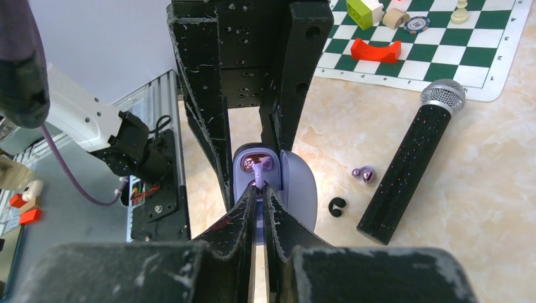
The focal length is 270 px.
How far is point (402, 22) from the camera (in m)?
0.477
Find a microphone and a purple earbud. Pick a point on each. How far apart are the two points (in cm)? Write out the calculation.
Microphone: at (444, 94), depth ≈ 33.7 cm
Purple earbud: at (363, 172), depth ≈ 37.1 cm
Difference in the image plane ≈ 13.3 cm
Depth difference = 37.1 − 33.7 = 3.4 cm
Distance = √(difference in the image plane² + depth difference²) = √(13.3² + 3.4²) = 13.7 cm
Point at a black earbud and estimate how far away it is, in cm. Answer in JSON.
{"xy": [337, 201], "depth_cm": 36.7}
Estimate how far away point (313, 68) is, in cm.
14.9
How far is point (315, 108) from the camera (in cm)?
46.8
